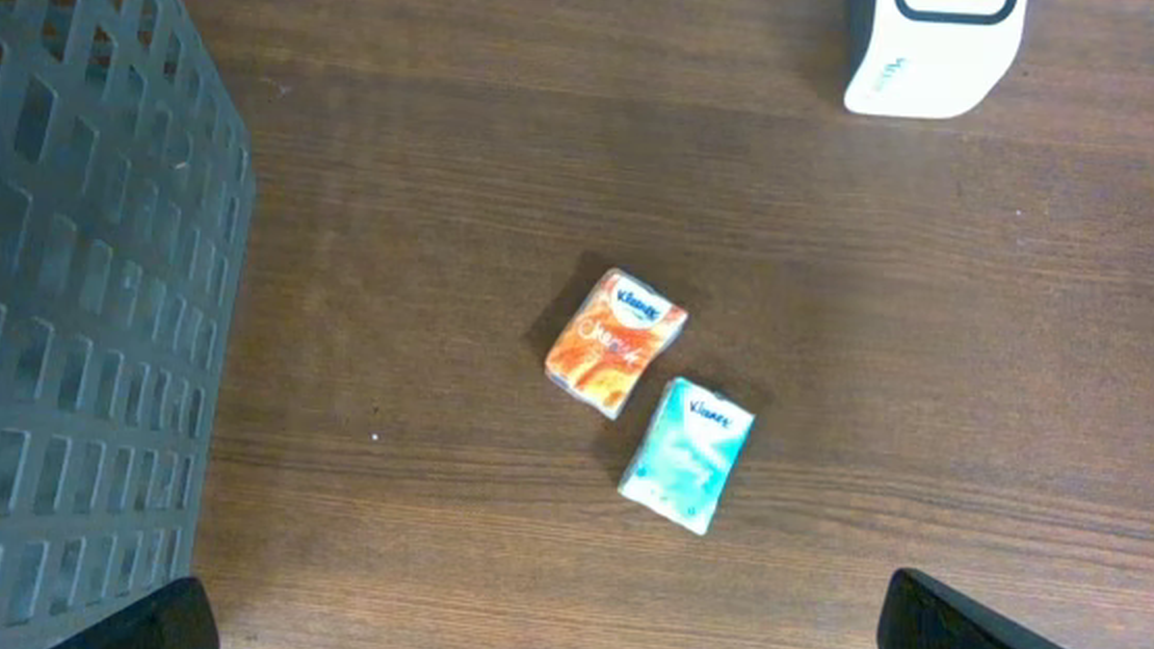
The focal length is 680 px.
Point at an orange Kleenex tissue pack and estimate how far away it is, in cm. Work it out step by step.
Position in the image: (622, 329)
Endpoints: (576, 397), (652, 288)
Apparent size = √((652 − 576)² + (397 − 288)²) = 133 px
Physical size ≈ 8.0 cm
Distance from the camera = focal length × physical size / apparent size = 680 × 8.0 / 133 = 40.9 cm
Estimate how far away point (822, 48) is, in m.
0.469
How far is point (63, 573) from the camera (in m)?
0.258
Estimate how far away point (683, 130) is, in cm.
45.4
